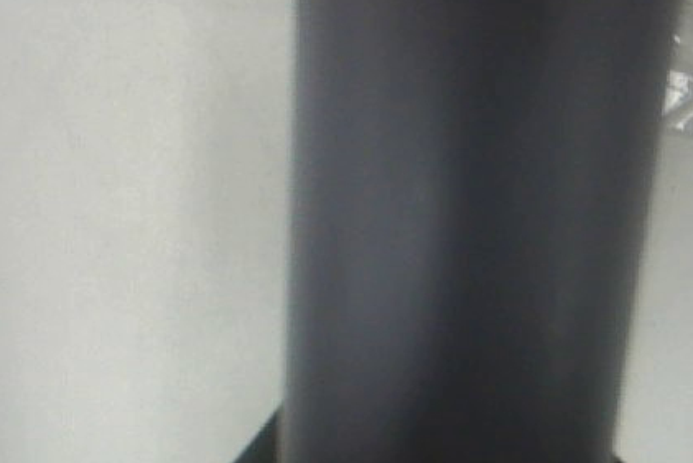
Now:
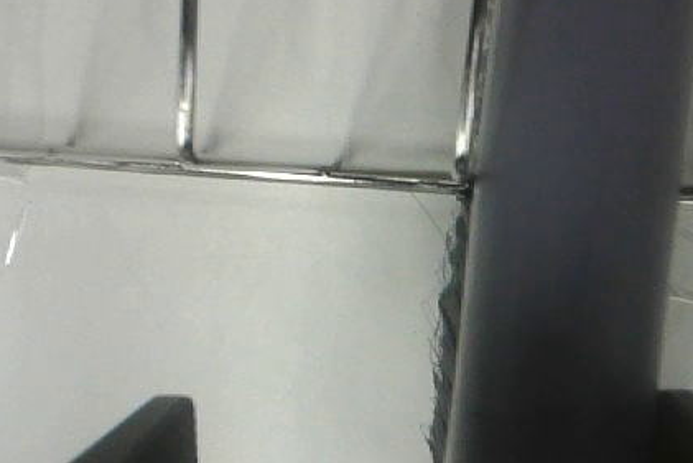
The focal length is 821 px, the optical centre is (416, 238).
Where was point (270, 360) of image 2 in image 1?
[68, 205]
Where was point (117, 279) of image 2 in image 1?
out of view
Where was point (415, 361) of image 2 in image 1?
[269, 206]
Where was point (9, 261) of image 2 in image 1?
out of view
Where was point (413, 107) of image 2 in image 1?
out of view
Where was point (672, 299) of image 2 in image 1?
hidden
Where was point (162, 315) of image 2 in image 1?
out of view
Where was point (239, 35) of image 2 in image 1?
out of view
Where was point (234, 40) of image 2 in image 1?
out of view
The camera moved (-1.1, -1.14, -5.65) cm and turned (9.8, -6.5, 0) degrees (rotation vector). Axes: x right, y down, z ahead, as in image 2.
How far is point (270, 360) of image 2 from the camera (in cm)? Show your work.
In image 1: (68, 205)
Lens distortion: small
Without the rotation = (68, 205) rotated by (-9.8, 6.5, 0) degrees = (171, 345)
Disparity in x = 171 - 270 = -99 px
Pixels from centre = 171 - 416 = -245 px
Depth = (focal length · move right - pixels from centre · move ahead) / disparity = (821 · (-1.1) - (-245) · (-5.65)) / (-99) = (-903.1 - 1384.25) / (-99) = -2287.35 / (-99) = 23.1 cm
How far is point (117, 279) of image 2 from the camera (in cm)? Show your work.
In image 1: out of view, so can't triangulate
Estimated depth ≈ 23.7 cm
